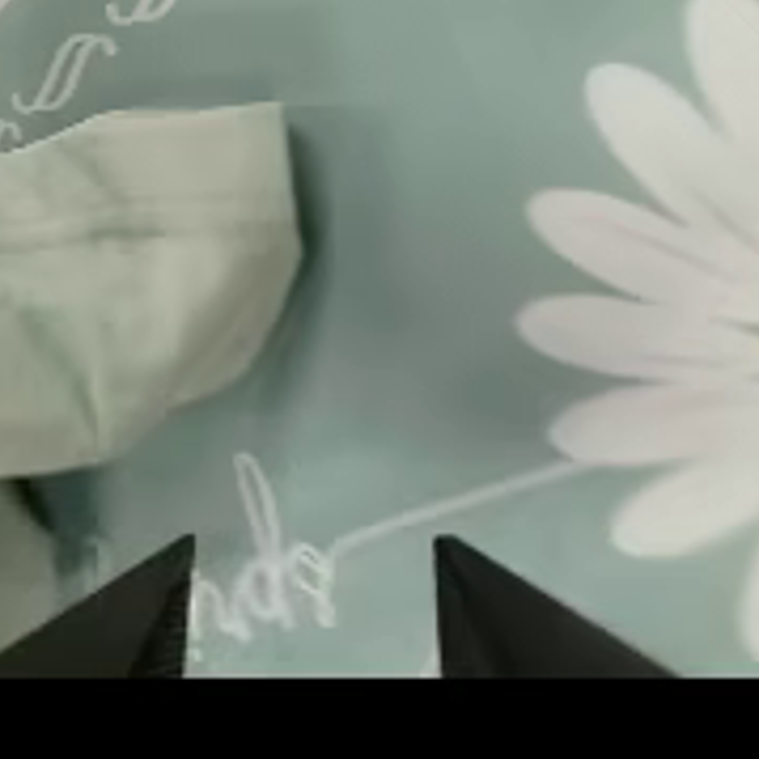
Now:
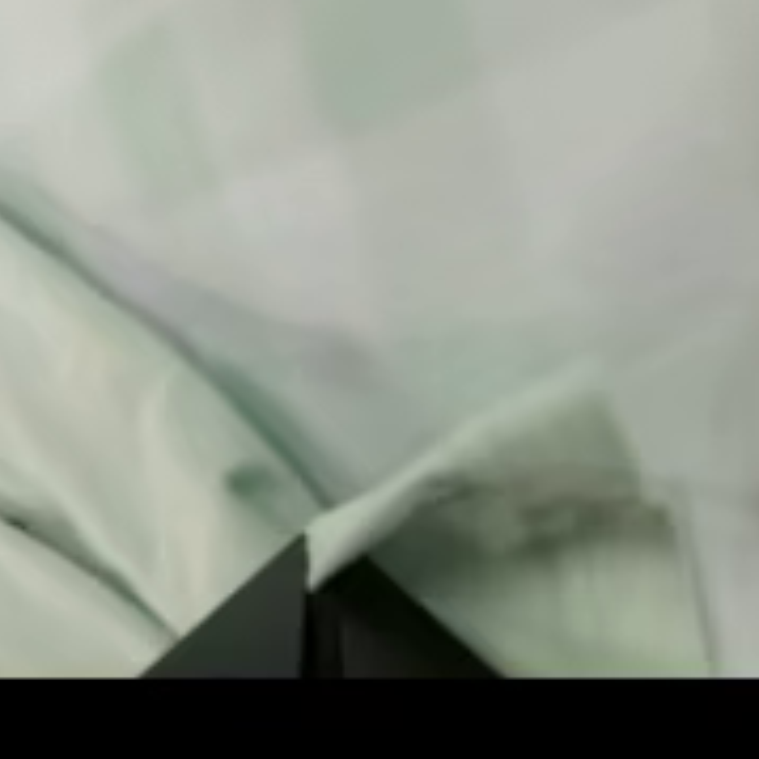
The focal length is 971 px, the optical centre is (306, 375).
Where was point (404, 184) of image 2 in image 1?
out of view
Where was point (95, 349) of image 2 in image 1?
out of view
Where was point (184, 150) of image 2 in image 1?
out of view
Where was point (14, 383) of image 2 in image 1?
out of view
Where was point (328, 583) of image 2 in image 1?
on the gripper
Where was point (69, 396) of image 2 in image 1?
out of view
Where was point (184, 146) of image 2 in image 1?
out of view
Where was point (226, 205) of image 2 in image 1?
out of view
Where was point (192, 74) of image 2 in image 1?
out of view
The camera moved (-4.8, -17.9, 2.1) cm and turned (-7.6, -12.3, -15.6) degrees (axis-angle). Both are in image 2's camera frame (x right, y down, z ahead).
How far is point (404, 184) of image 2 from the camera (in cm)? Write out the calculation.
Same point in image 1: out of view, so can't triangulate
Depth ≈ 18.9 cm
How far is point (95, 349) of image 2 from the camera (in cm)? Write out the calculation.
Same point in image 1: out of view, so can't triangulate
Depth ≈ 28.8 cm
